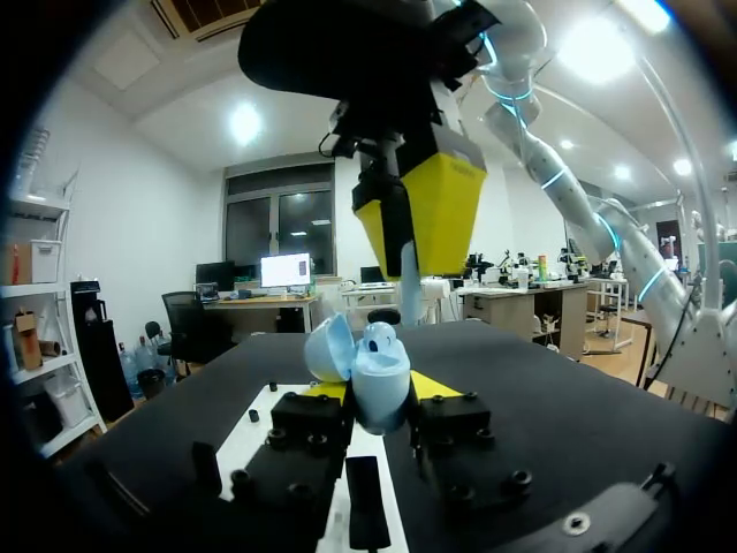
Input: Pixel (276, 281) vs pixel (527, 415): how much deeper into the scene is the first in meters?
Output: 2.2
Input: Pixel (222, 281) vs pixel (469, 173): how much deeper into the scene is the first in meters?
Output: 2.2
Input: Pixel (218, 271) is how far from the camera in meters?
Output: 2.3
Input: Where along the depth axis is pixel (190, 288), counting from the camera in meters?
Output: 2.2
